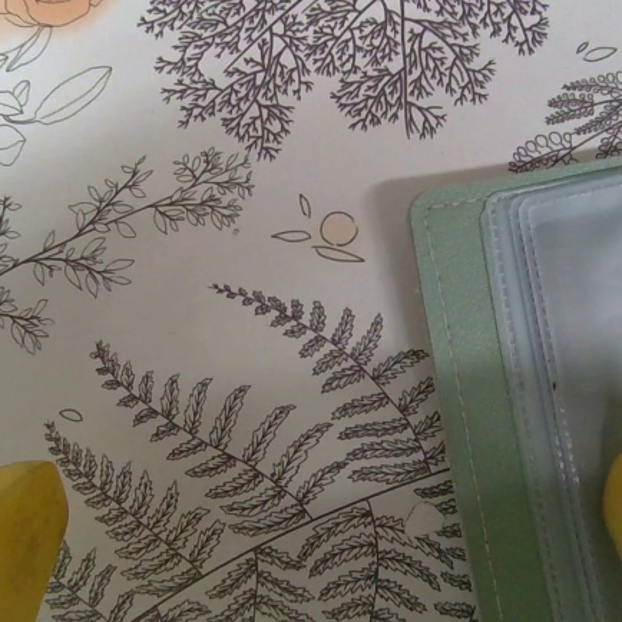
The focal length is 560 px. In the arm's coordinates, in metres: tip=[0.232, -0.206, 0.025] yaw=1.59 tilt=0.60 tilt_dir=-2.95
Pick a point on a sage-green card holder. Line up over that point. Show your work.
Sage-green card holder: at (602, 298)
Spot straight below the gripper: (347, 467)
Gap right in the picture ≈ 0.047 m
Gap up in the picture ≈ 0.031 m
Picture right, in the arm's axes = (cos(yaw), sin(yaw)) = (cos(1.59), sin(1.59)) = (-0.019, 1.000)
Picture up, in the arm's axes = (-sin(yaw), cos(yaw)) = (-1.000, -0.019)
Move = gap right * picture right + gap up * picture up = 0.047 * (-0.019, 1.000) + 0.031 * (-1.000, -0.019) = (-0.032, 0.046) m
New position = tip + move = (0.232, -0.206) + (-0.032, 0.046) = (0.200, -0.160) m
Length of the move = sqrt((-0.032)^2 + 0.046^2) = 0.056 m
Lined up before moving (within 0.02 m)? 0.056 >= 0.02, so no
